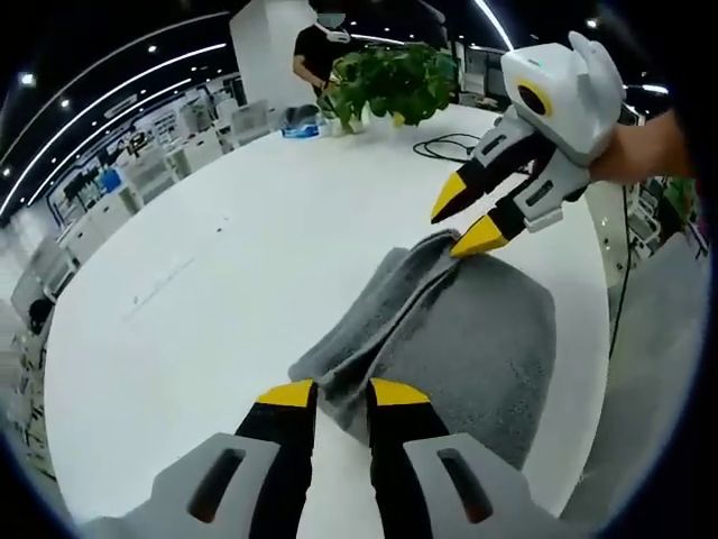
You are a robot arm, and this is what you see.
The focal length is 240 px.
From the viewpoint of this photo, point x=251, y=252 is 319 mm away.
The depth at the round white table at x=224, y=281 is 286 mm.
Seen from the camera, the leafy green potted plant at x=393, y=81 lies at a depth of 443 mm.
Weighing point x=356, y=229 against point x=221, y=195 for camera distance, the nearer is point x=356, y=229.
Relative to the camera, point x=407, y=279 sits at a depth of 202 mm.
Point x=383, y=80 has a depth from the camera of 447 mm.
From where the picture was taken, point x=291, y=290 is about 262 mm away.
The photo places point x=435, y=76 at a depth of 438 mm.
